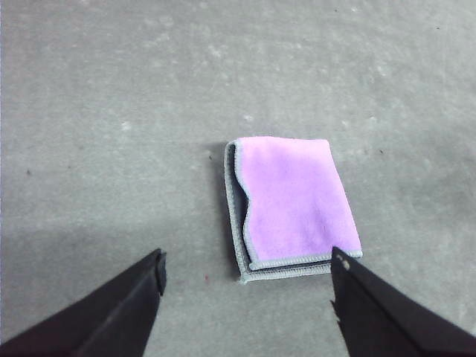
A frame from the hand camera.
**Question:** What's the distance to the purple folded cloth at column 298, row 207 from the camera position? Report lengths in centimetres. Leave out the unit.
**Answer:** 32.6

